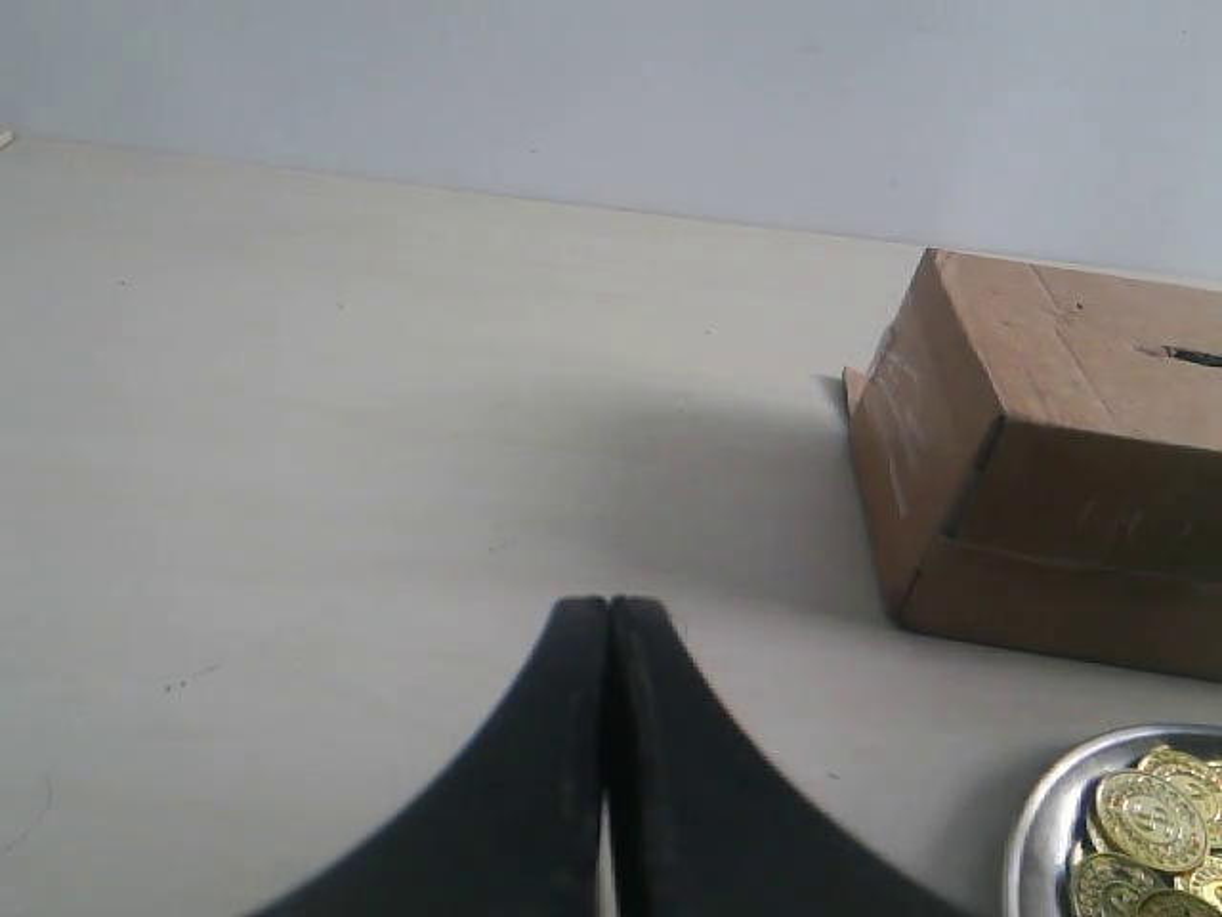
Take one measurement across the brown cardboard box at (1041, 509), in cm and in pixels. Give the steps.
Real span ≈ 16.2 cm
Edge pixels: (1021, 647), (1078, 272)
Span in the image = sqrt((1078 - 1021)^2 + (647 - 272)^2) = 379 px
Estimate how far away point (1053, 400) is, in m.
0.320
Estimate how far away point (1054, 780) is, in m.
0.306
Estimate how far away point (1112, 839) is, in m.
0.292
